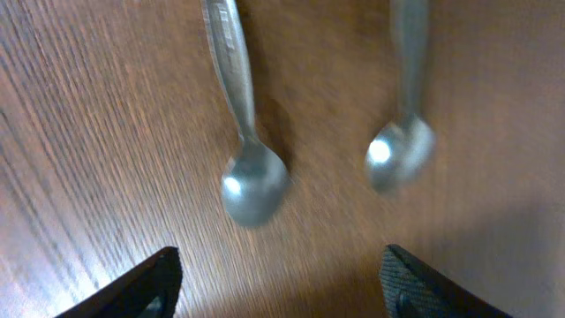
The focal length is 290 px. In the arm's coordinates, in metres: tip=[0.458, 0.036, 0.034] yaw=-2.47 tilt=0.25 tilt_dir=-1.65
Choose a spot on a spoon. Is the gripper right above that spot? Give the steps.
Spoon: at (256, 179)
Spot straight below the gripper: (266, 208)
Error right in the picture ≈ -0.005 m
Error up in the picture ≈ 0.015 m
Picture right, in the arm's axes = (cos(yaw), sin(yaw)) = (cos(-2.47), sin(-2.47)) = (-0.783, -0.622)
Picture up, in the arm's axes = (-sin(yaw), cos(yaw)) = (0.622, -0.783)
Move = error right × picture right + error up × picture up = -0.005 × (-0.783, -0.622) + 0.015 × (0.622, -0.783) = (0.013, -0.009) m
Target = tip + move = (0.458, 0.036) + (0.013, -0.009) = (0.471, 0.027) m
Length of the move = √(0.013² + (-0.009)²) = 0.016 m
Lined up (within 0.02 m)? 0.016 < 0.02, so yes
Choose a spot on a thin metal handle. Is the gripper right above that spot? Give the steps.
Thin metal handle: at (226, 39)
Spot straight below the gripper: (266, 208)
Error right in the picture ≈ -0.016 m
Error up in the picture ≈ 0.074 m
Picture right, in the arm's axes = (cos(yaw), sin(yaw)) = (cos(-2.47), sin(-2.47)) = (-0.783, -0.622)
Picture up, in the arm's axes = (-sin(yaw), cos(yaw)) = (0.622, -0.783)
Move = error right × picture right + error up × picture up = -0.016 × (-0.783, -0.622) + 0.074 × (0.622, -0.783) = (0.059, -0.048) m
Target = tip + move = (0.458, 0.036) + (0.059, -0.048) = (0.517, -0.012) m
Length of the move = √(0.059² + (-0.048)²) = 0.076 m
Lined up (within 0.02 m)? 0.076 ≥ 0.02, so no
